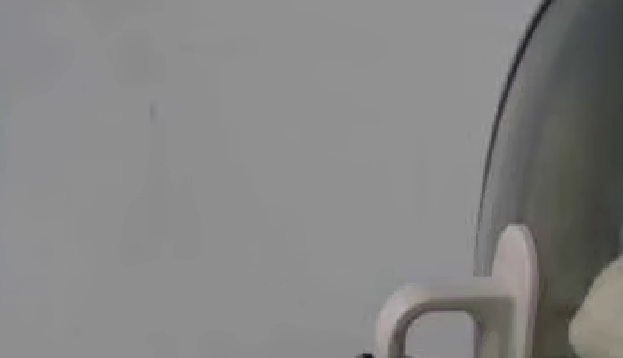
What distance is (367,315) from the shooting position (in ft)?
1.595

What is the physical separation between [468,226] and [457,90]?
0.111m

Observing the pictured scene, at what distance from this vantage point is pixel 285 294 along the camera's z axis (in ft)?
1.608

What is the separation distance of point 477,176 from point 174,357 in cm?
29.6

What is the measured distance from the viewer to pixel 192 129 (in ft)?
1.607

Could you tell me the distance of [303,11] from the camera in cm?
47.8

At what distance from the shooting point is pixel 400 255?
0.483 metres

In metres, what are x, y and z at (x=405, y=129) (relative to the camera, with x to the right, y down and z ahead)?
(0.077, -0.040, 0.481)

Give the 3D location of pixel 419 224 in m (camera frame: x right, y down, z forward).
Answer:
(0.090, 0.038, 0.482)

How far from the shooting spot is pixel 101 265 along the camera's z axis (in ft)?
1.635

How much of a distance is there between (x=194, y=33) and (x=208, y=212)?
0.468 feet

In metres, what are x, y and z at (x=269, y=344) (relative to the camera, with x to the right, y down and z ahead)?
(-0.035, 0.140, 0.492)

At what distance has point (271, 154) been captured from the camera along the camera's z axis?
1.598 feet

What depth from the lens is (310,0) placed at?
0.477m

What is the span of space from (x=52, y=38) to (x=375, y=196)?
28.7 cm

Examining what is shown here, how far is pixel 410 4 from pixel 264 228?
0.214m

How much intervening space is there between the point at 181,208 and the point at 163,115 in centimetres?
7.6

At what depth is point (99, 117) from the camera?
0.495 metres
